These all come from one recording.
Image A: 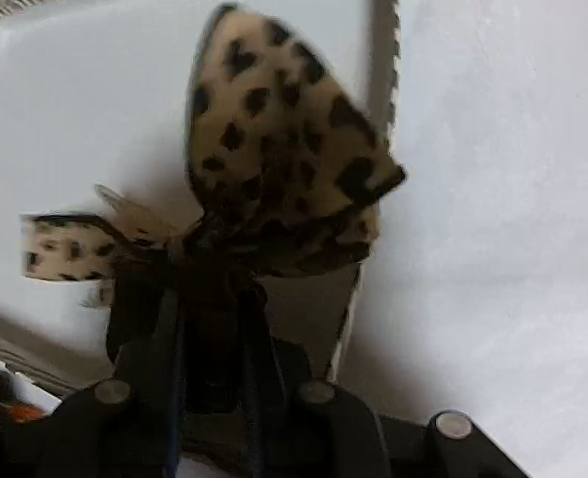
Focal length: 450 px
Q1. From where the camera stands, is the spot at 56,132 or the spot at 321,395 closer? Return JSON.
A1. {"result": "spot at 321,395"}

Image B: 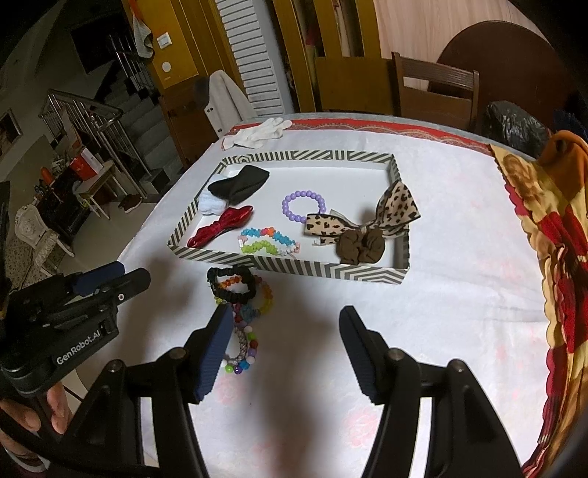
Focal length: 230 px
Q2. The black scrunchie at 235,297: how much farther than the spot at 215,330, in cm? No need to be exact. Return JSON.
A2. {"result_cm": 17}

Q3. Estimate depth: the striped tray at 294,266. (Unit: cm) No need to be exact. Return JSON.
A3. {"result_cm": 26}

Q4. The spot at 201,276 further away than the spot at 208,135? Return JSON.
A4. {"result": false}

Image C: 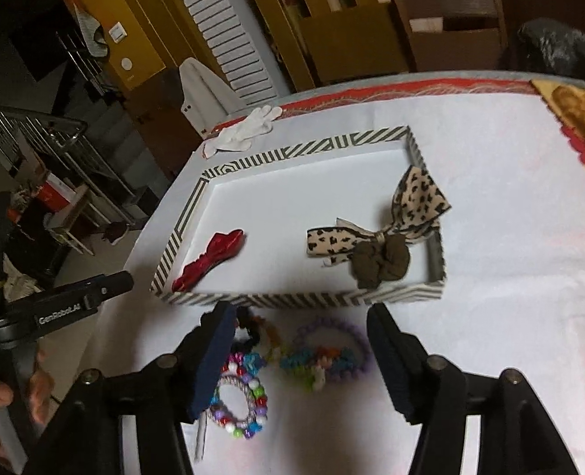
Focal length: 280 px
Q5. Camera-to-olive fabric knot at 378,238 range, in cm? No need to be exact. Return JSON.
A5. {"result_cm": 24}

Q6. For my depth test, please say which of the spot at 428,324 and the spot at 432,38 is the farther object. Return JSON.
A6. {"result": "spot at 432,38"}

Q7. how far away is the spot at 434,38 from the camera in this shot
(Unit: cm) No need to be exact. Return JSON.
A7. {"result_cm": 61}

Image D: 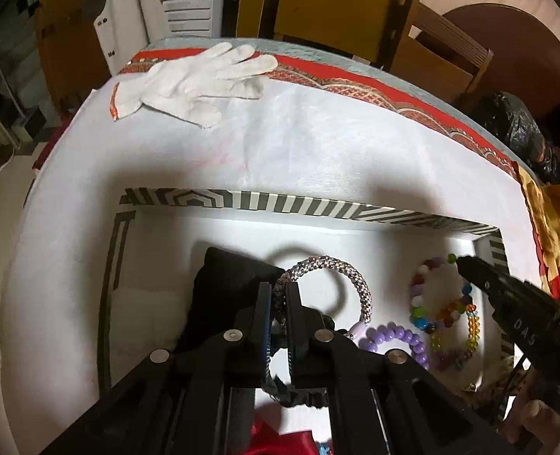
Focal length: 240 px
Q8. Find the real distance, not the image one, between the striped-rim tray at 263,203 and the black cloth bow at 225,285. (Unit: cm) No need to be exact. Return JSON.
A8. {"result_cm": 5}

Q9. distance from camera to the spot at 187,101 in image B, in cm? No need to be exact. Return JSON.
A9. {"result_cm": 89}

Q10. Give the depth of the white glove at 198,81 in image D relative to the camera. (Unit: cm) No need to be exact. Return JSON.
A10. {"result_cm": 20}

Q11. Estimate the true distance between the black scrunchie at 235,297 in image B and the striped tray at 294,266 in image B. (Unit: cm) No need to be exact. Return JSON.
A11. {"result_cm": 8}

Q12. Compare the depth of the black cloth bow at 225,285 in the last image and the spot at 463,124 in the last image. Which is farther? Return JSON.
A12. {"result": "spot at 463,124 in the last image"}

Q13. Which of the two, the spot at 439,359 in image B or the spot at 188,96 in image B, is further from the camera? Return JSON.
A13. {"result": "spot at 188,96 in image B"}

